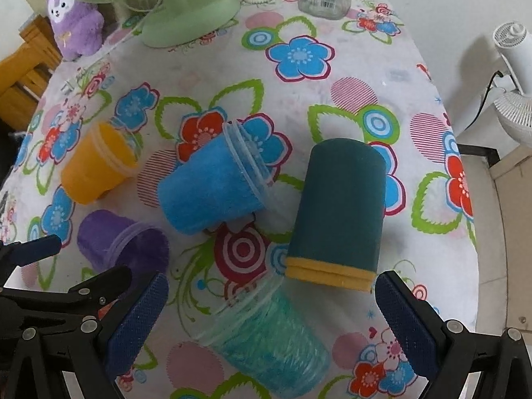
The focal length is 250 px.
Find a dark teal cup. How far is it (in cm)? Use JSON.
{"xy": [338, 212], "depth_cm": 16.2}
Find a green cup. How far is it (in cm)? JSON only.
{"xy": [269, 333], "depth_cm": 13.4}
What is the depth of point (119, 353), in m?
0.062
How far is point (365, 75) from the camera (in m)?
0.257
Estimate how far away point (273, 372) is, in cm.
13.0
